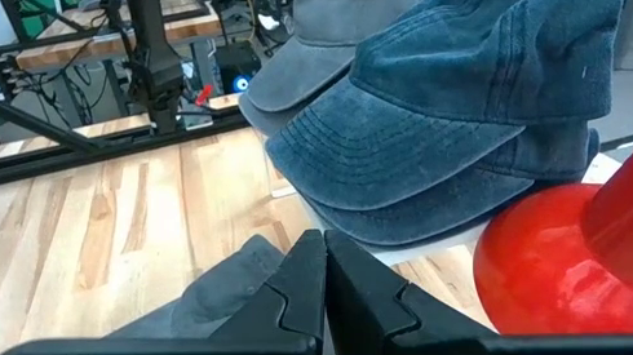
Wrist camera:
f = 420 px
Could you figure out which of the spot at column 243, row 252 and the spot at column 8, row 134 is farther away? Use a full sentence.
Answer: Of the pair the spot at column 243, row 252 and the spot at column 8, row 134, the one farther out is the spot at column 8, row 134.
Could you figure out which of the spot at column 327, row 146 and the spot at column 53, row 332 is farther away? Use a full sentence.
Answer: Of the pair the spot at column 327, row 146 and the spot at column 53, row 332, the one farther out is the spot at column 53, row 332.
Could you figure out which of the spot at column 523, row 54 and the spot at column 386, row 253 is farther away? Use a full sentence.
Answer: Of the pair the spot at column 523, row 54 and the spot at column 386, row 253, the one farther out is the spot at column 386, row 253.
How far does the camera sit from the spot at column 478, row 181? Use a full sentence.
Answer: From the lens, the spot at column 478, row 181 is about 26.2 centimeters away.
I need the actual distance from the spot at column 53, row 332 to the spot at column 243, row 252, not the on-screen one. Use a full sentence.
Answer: Measured in 3D, the distance from the spot at column 53, row 332 to the spot at column 243, row 252 is 22.1 centimeters.
